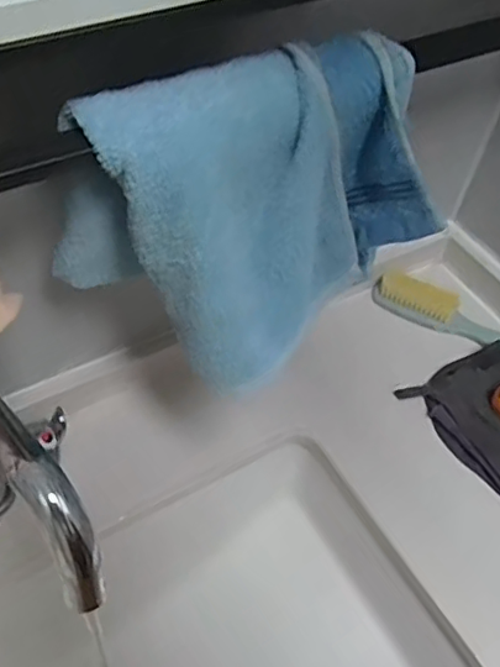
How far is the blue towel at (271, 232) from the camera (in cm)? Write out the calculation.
Edges: (65, 227), (442, 227)
Physical size ~ 21.5 cm
Size in the image = 442 - 65 = 377 px
Focal length ~ 690 px
Distance from the camera = focal length * physical size / size in the image = 690 * 21.5 / 377 = 39.4 cm
